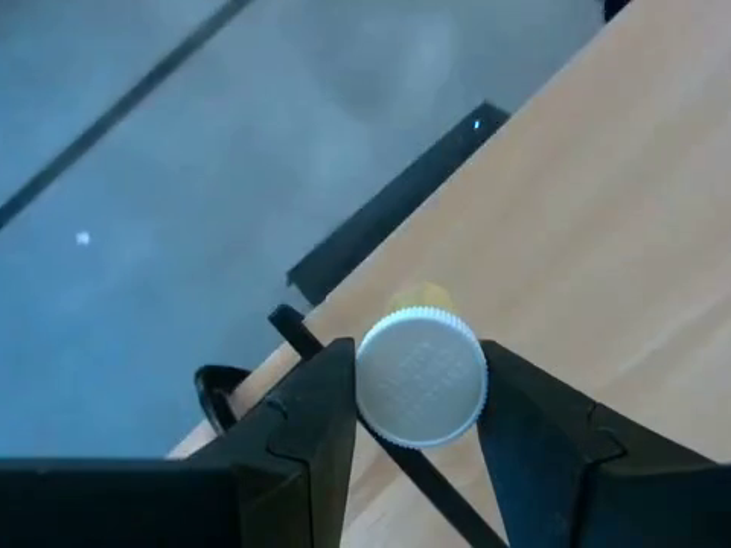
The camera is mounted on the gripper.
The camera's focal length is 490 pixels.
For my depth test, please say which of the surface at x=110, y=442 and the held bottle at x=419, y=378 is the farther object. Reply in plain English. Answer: The surface at x=110, y=442 is further away.
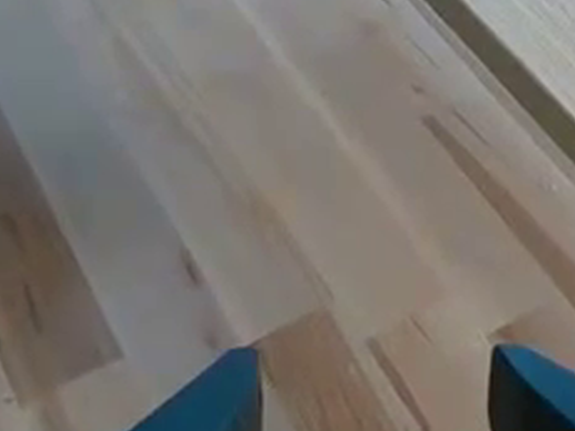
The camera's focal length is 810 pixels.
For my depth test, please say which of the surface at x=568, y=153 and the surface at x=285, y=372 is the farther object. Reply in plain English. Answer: The surface at x=285, y=372 is further away.
